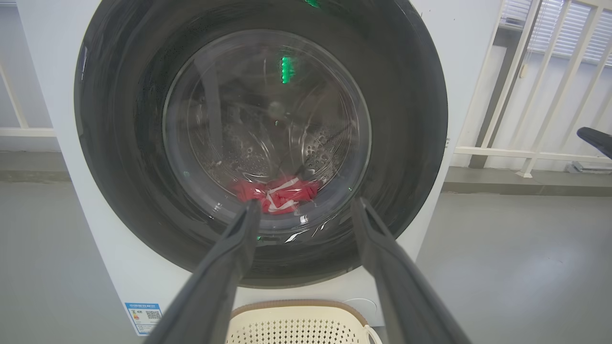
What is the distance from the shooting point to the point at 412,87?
28.6 cm

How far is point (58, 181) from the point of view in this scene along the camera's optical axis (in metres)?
1.160

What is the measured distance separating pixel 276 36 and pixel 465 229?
44.30 inches

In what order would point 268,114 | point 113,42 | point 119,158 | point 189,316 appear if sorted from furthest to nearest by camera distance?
point 268,114
point 119,158
point 113,42
point 189,316

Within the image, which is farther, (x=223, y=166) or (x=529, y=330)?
(x=529, y=330)

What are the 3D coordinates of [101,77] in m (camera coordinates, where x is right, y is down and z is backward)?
(-0.237, -0.125, -0.259)

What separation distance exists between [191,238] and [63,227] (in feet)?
3.039

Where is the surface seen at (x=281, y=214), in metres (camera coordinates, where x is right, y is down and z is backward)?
(-0.047, 0.059, -0.451)

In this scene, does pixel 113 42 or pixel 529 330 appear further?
pixel 529 330

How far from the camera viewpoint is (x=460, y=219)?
3.638ft

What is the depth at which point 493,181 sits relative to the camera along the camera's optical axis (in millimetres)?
1376

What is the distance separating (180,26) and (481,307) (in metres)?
0.941

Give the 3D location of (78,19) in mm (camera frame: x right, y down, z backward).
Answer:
(-268, -196, -255)

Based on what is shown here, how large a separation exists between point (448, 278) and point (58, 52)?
104.0 cm

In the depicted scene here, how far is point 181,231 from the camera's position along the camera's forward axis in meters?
0.358

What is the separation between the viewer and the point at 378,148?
336 millimetres

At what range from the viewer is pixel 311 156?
423mm

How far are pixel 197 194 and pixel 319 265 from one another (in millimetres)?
235

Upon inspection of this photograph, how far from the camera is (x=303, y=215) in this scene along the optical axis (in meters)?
0.429

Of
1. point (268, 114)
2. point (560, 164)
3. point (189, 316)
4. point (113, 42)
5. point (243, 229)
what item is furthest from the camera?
point (560, 164)

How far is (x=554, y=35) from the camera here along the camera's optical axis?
1.135m

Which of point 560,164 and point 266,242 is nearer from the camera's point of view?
point 266,242

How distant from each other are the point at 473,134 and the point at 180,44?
168.8cm
